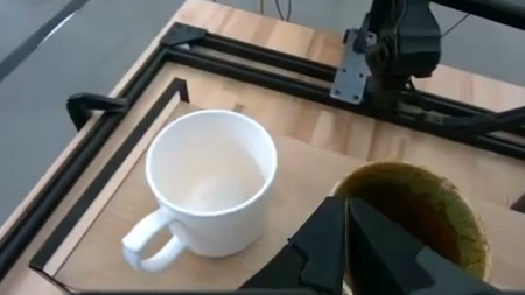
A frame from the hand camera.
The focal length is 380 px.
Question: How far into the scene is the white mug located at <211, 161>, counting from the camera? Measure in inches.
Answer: around 10.2 inches

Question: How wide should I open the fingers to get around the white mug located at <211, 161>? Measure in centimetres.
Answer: around 8.1 centimetres

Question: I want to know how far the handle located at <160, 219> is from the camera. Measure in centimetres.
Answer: around 23.7 centimetres

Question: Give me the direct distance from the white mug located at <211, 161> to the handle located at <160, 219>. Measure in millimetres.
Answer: around 50 millimetres

